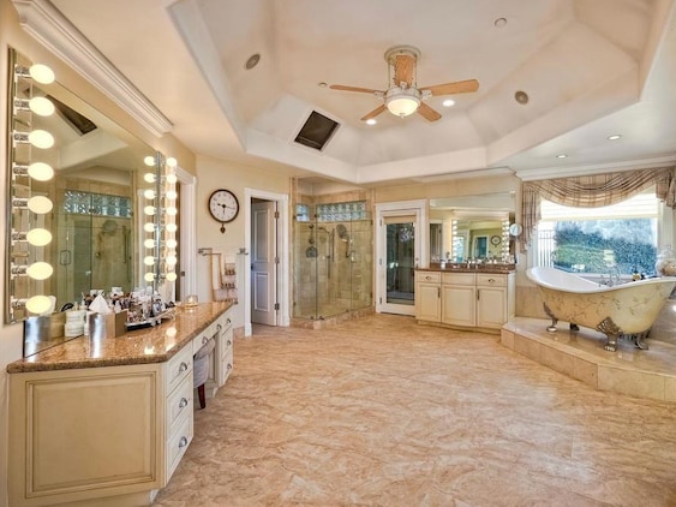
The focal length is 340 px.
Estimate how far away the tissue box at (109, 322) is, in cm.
196.6
